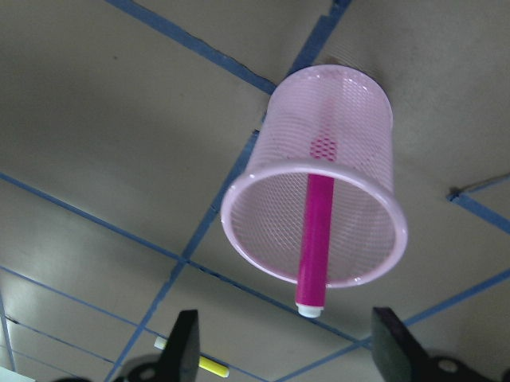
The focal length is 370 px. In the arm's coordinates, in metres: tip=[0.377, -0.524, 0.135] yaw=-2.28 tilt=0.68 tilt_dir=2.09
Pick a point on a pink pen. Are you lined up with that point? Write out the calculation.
Pink pen: at (318, 239)
Going straight down, the gripper lands at: (298, 265)
Error right in the image ≈ 0.008 m
Error up in the image ≈ 0.008 m
Image right, in the arm's axes = (cos(yaw), sin(yaw)) = (cos(-2.28), sin(-2.28)) = (-0.651, -0.759)
Image up, in the arm's axes = (-sin(yaw), cos(yaw)) = (0.759, -0.651)
Move = error right * image right + error up * image up = 0.008 * (-0.651, -0.759) + 0.008 * (0.759, -0.651) = (0.001, -0.011) m
Goal = tip + move = (0.377, -0.524) + (0.001, -0.011) = (0.378, -0.535) m
Distance to move = sqrt(0.001^2 + (-0.011)^2) = 0.011 m
Lined up (within 0.02 m)? 0.011 < 0.02, so yes
